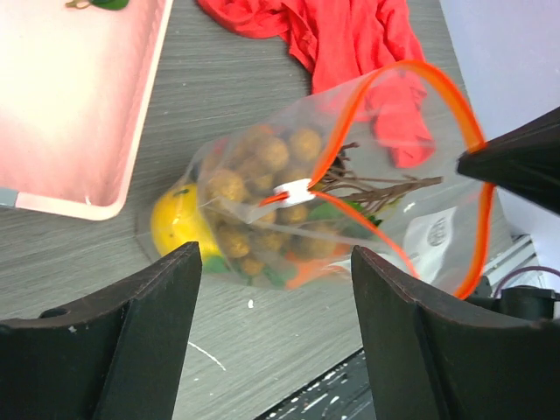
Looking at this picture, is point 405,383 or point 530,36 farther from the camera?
point 530,36

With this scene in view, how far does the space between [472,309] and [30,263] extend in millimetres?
333

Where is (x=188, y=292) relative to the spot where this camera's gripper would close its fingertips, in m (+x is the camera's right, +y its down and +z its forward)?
(-0.032, 0.013, -0.022)

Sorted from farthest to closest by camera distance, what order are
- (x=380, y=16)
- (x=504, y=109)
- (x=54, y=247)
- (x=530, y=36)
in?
(x=504, y=109)
(x=530, y=36)
(x=380, y=16)
(x=54, y=247)

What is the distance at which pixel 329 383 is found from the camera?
16.58 inches

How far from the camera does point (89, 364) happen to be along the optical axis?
2.44 inches

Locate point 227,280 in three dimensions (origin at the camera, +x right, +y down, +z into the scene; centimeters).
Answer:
(-5.8, 7.5, 37.5)

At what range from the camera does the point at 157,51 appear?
11.32 inches

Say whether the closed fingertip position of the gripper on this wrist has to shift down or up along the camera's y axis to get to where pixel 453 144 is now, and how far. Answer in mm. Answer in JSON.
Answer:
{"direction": "up", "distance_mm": 65}

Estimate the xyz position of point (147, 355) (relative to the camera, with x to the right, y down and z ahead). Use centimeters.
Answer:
(-3.5, 3.8, 8.9)

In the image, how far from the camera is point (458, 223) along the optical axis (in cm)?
26.2

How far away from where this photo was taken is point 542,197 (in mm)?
225

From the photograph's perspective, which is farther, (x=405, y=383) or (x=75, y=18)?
(x=75, y=18)

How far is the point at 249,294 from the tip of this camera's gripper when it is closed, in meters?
0.251

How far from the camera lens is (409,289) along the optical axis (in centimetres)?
9.3

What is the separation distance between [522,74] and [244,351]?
718 mm

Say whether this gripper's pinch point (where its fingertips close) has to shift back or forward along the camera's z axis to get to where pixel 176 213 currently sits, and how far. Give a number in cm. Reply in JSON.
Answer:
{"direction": "forward", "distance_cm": 11.2}

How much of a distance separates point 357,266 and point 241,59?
371 millimetres

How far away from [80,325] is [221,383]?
336mm

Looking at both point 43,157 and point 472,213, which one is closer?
point 472,213

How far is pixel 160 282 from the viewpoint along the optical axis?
0.099m

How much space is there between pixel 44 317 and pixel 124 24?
37.8 centimetres

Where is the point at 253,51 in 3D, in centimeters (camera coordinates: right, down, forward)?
(-3.5, -20.6, 44.0)

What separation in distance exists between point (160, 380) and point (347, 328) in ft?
1.267

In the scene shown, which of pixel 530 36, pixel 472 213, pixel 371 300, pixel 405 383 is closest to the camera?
pixel 405 383

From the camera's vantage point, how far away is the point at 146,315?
0.088 metres

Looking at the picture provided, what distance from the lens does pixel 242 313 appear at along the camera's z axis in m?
0.378
